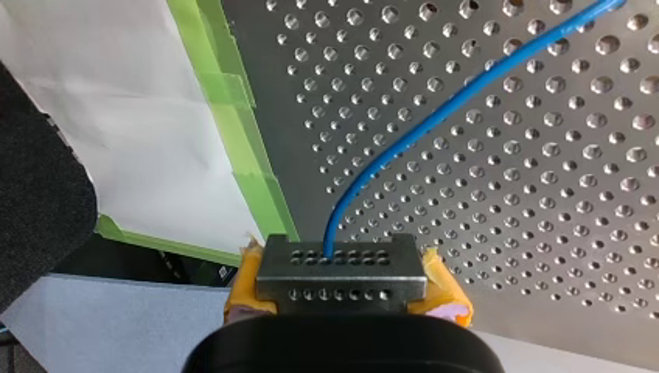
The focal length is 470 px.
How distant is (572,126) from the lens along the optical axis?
0.243 metres

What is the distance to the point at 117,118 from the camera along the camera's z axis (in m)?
0.430

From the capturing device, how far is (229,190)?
41.5cm

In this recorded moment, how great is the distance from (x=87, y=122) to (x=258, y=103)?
23.9cm

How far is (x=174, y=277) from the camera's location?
3.270 ft

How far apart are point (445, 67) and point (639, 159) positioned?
4.34 inches

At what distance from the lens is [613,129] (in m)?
0.235

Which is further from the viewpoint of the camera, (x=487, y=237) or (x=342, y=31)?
(x=487, y=237)

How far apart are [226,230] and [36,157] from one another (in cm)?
24.0

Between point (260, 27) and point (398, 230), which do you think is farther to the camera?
point (398, 230)

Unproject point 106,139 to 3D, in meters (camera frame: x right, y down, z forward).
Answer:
(-0.225, -0.061, 0.470)

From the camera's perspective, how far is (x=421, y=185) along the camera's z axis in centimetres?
31.5

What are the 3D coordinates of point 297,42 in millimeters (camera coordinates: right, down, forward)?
(-20, -93, 278)

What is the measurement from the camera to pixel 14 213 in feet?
1.685

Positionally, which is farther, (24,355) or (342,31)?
(24,355)

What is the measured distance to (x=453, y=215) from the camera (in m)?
0.324

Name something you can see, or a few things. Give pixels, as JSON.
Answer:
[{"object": "blue cable", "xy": [434, 117]}]

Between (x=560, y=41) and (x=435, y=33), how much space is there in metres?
0.058
